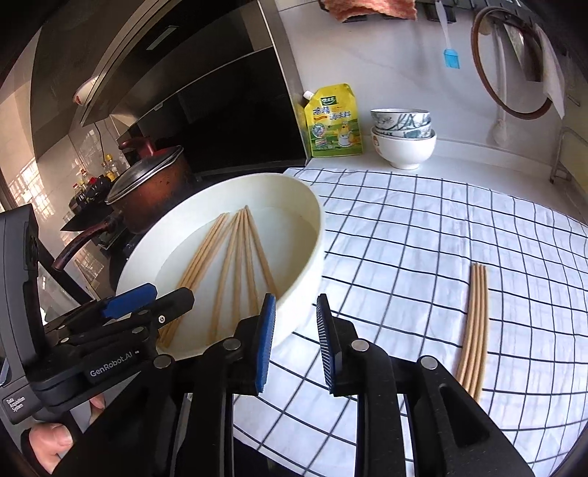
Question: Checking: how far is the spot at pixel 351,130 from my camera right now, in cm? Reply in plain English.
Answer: 45.1 centimetres or so.

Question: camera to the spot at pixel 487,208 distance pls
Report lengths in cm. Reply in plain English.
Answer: Its depth is about 25.7 centimetres.

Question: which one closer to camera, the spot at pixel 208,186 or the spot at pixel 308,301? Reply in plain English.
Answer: It's the spot at pixel 308,301.

